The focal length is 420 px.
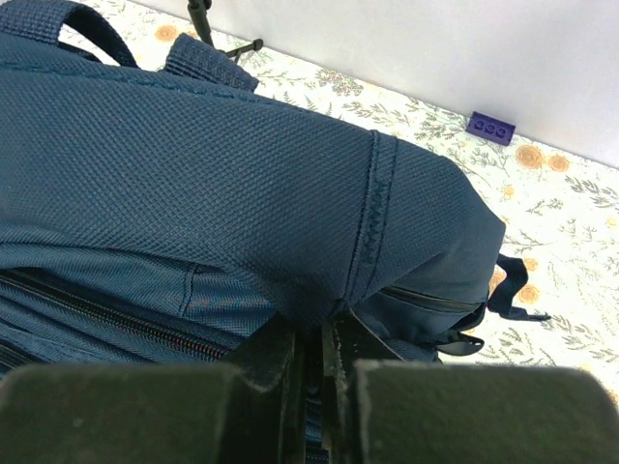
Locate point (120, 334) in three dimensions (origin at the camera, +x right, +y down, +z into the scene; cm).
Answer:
(-6.6, 3.6, 14.7)

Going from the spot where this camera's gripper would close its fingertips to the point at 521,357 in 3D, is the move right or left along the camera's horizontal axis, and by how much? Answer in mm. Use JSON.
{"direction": "right", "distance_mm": 251}

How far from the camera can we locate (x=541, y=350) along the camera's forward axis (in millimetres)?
490

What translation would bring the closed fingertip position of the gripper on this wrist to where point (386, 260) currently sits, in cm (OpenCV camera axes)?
(1.8, -1.3, -4.1)

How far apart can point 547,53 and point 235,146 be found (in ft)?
1.697

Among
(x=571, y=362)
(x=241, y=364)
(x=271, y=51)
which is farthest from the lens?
(x=271, y=51)

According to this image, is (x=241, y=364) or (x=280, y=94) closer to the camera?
(x=241, y=364)

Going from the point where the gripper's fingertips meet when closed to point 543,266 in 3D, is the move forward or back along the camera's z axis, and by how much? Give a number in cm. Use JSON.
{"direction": "forward", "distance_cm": 38.0}

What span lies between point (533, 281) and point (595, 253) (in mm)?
95

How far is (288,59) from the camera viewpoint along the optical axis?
675 mm

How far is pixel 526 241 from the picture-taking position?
54.3 cm

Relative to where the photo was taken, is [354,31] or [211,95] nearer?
[211,95]

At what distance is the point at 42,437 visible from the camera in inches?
1.21

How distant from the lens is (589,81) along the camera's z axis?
0.484m

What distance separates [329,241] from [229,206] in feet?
0.083

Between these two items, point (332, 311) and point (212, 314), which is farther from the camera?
point (212, 314)

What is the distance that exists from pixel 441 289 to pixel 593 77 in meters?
0.478

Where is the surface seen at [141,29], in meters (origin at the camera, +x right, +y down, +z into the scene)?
(-0.285, -0.344, 0.714)

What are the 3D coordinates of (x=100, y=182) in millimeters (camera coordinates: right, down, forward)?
(-50, -12, 100)

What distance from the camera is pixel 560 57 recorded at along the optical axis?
47.5cm

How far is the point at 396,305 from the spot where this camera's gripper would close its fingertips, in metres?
0.032

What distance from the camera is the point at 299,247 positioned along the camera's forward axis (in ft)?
0.327

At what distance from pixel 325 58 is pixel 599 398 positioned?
68.2cm

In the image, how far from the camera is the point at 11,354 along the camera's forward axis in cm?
17.8

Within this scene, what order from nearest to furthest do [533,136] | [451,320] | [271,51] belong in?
[451,320] → [533,136] → [271,51]

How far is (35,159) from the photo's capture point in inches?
4.15

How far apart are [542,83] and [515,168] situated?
11.7 cm
